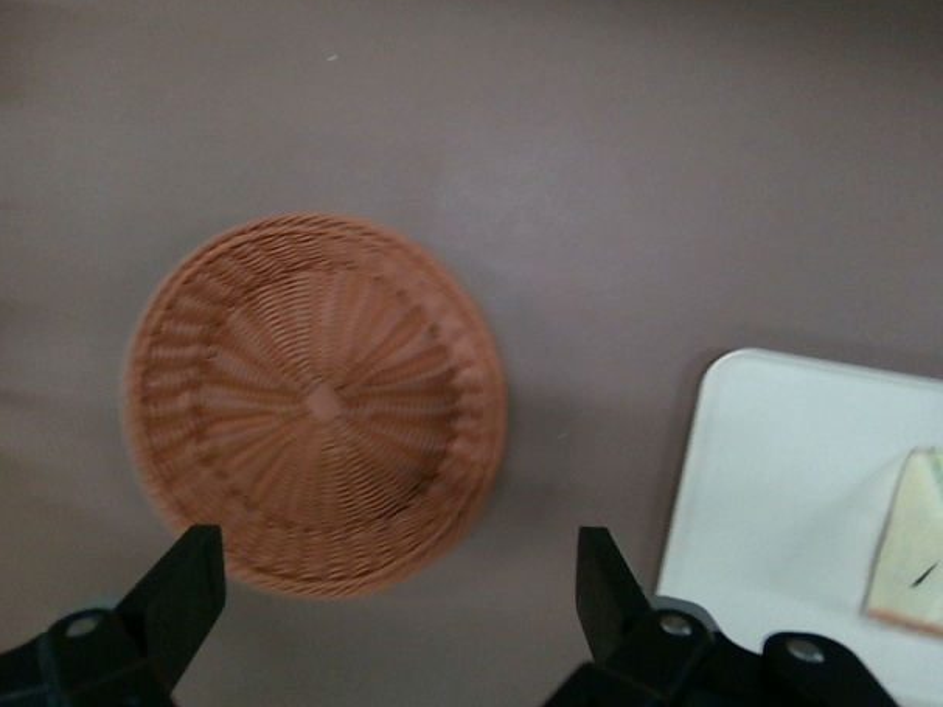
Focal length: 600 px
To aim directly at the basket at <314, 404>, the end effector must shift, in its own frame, down.
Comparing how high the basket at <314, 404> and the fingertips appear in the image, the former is higher.
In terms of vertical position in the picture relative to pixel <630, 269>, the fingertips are further down.
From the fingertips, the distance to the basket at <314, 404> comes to 0.34 m.
